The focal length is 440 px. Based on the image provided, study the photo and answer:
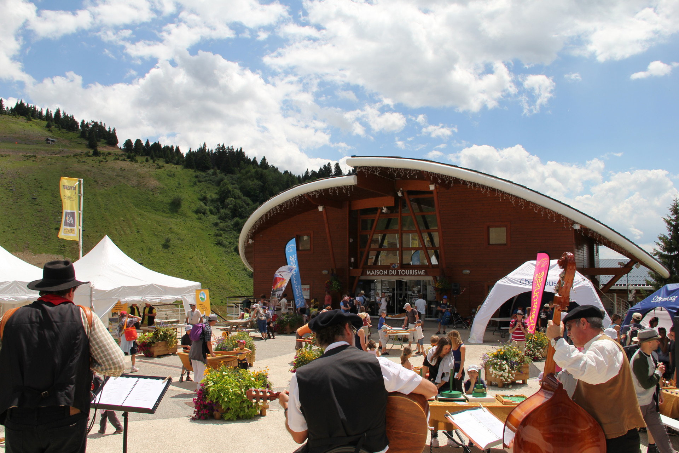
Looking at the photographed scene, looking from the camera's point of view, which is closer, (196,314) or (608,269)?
(196,314)

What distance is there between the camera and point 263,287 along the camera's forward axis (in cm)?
2441

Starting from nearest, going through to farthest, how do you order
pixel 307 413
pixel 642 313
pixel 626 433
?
1. pixel 307 413
2. pixel 626 433
3. pixel 642 313

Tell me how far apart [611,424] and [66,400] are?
10.9ft

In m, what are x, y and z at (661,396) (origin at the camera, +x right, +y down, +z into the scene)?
(3.93, 2.07, 5.44)

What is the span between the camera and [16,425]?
262cm

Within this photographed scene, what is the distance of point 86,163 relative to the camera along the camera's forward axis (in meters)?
73.6

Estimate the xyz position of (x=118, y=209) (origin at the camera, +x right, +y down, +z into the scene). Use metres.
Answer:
(-31.54, -2.45, 63.38)

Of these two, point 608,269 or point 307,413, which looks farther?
point 608,269

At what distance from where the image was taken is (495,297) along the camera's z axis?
1359 centimetres

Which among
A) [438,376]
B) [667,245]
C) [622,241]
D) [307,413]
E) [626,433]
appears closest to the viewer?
[307,413]

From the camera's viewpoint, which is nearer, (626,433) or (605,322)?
(626,433)

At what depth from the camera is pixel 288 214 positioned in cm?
2378

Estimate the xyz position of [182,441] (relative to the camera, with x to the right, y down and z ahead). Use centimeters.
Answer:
(-194, 265, 549)

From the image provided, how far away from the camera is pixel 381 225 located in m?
21.9

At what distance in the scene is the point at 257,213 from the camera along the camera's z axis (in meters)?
22.5

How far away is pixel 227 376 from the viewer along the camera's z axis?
6.64m

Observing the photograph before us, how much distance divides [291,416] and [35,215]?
218ft

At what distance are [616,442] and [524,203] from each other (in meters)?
16.5

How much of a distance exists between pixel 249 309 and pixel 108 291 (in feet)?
30.1

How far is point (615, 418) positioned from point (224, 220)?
73.1 metres

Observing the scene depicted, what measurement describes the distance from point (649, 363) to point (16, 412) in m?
5.31

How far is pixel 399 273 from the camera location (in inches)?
808
